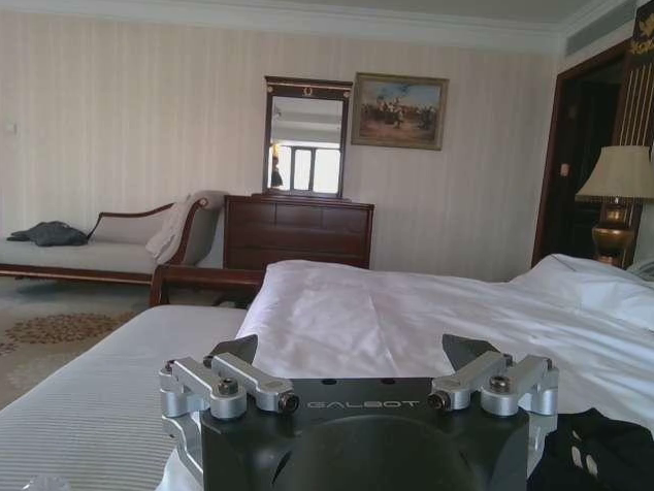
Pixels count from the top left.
Question: Tell me which of the spot at (262, 206) and the spot at (304, 330) is more distant from the lens.
Answer: For the spot at (262, 206) versus the spot at (304, 330), the deeper object is the spot at (262, 206).

Question: Range to the spot at (371, 258) in meters?
Answer: The camera sees the spot at (371, 258) at a depth of 3.65 meters.

Question: distance from camera to the spot at (232, 109) in meters?
Answer: The spot at (232, 109) lies at roughly 3.46 meters from the camera.

Question: Checking: how far is the spot at (194, 69) from my camera right now in meters?
Answer: In camera coordinates, the spot at (194, 69) has a depth of 3.42 meters.

